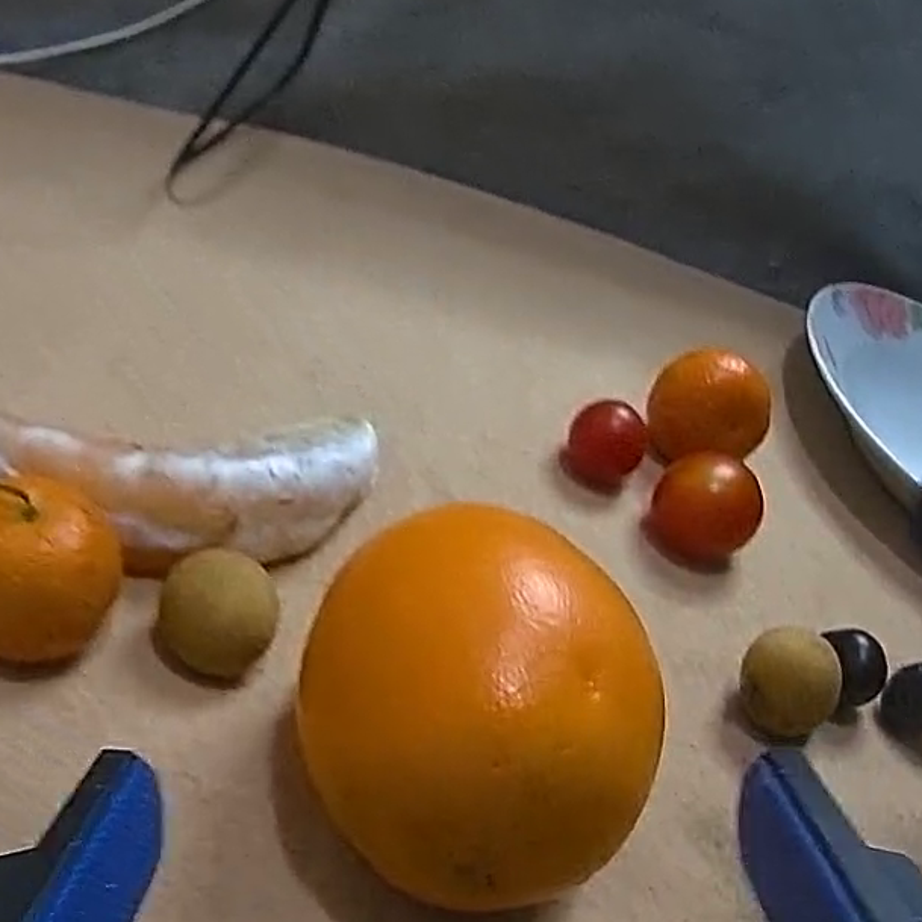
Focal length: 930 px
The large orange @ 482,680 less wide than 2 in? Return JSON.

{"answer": false}

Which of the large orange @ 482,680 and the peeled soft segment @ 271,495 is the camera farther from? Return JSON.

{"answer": "peeled soft segment"}

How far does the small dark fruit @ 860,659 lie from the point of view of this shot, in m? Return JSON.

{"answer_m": 0.232}

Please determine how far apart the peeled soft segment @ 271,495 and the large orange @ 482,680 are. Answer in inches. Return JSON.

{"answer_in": 3.4}

